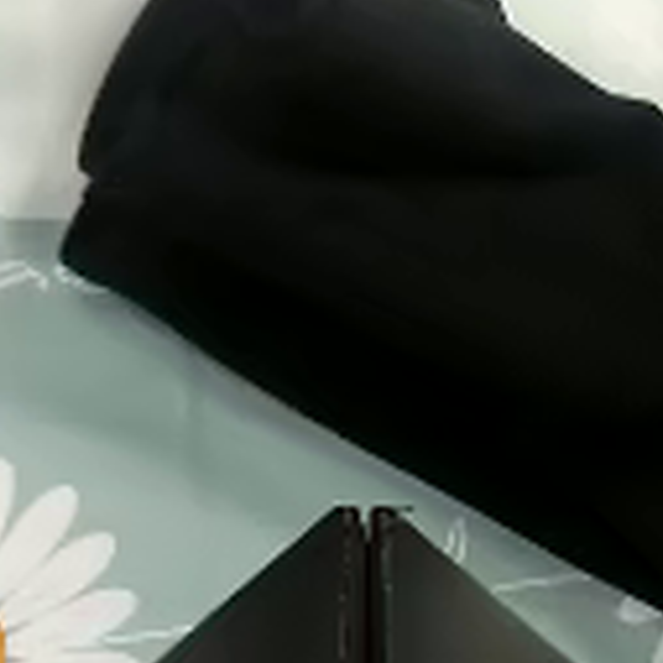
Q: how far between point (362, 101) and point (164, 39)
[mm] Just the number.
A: 70
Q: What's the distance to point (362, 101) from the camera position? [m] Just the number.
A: 0.432
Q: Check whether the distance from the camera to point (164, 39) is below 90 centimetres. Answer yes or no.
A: Yes
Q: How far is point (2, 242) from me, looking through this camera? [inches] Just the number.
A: 15.2
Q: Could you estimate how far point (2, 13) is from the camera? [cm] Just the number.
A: 39.9
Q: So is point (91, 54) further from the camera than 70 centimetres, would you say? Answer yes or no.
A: No
